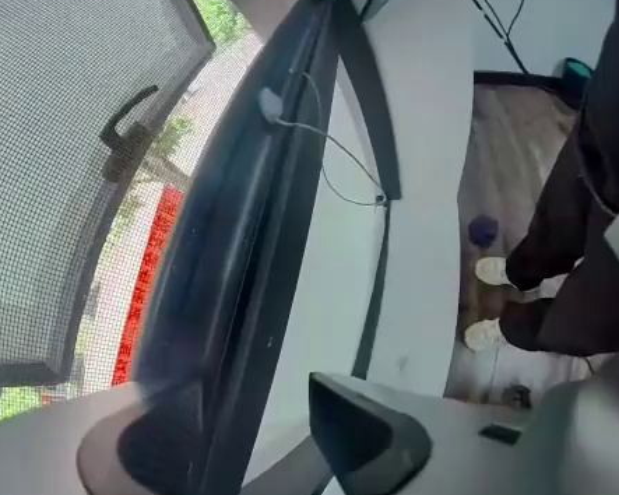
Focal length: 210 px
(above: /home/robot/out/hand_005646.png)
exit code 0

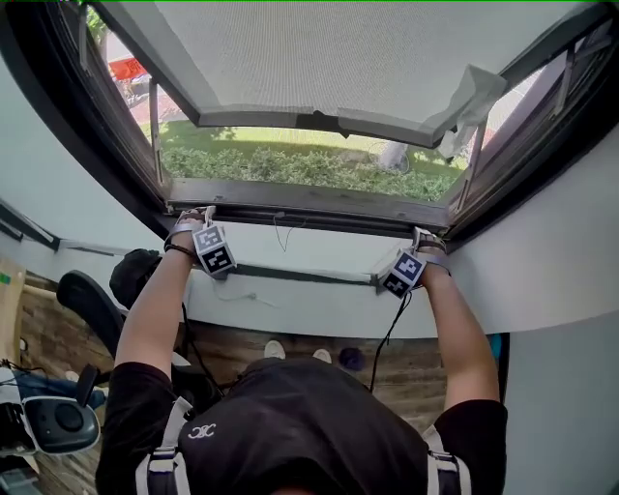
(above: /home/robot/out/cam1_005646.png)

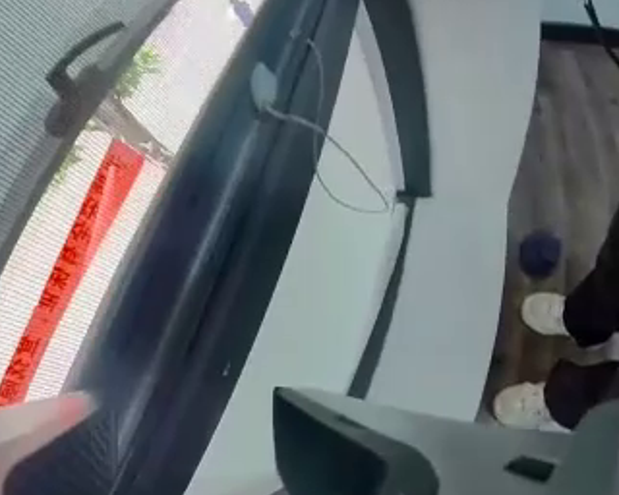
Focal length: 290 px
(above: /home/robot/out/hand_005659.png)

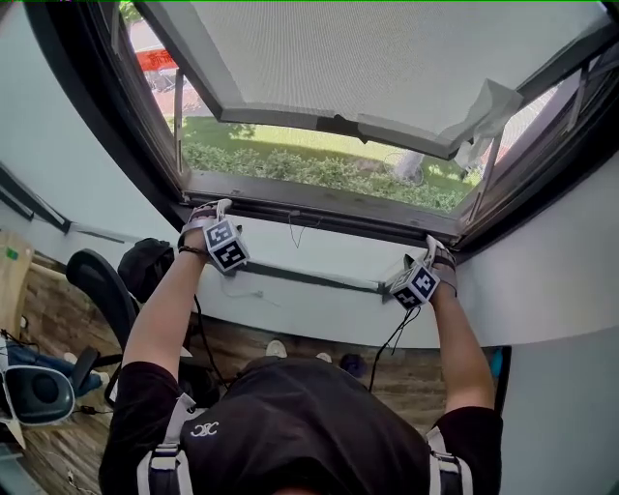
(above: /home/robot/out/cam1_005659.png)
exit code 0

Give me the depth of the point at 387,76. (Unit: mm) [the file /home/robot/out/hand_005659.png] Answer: I'd say 650 millimetres.
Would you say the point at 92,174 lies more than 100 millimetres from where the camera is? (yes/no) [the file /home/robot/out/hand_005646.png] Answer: yes
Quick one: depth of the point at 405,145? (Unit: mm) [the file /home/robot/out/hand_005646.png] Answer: Estimated at 712 millimetres.
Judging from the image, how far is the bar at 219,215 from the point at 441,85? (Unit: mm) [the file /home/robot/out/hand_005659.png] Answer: Close to 711 millimetres.
